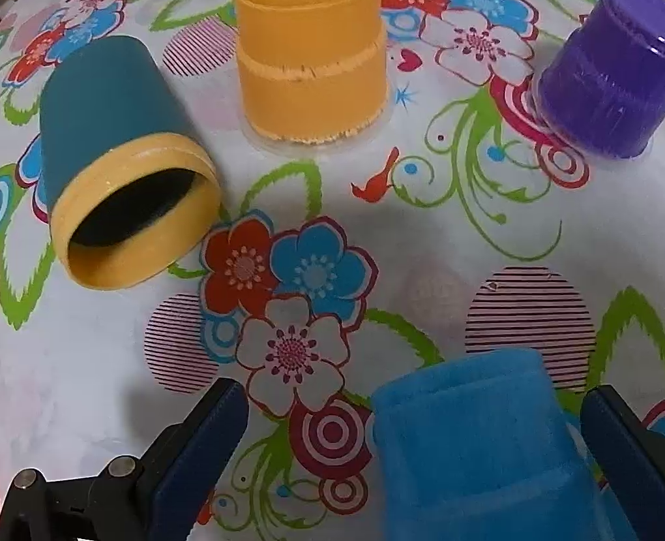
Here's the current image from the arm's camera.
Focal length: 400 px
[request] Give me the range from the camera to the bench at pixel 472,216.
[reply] 15.9cm
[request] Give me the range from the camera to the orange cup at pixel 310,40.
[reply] 11.9cm
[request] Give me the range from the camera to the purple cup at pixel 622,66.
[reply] 11.7cm
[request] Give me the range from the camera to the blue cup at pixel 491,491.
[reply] 8.0cm
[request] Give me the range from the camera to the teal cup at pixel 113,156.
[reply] 10.9cm
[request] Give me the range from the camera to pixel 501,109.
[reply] 17.8cm
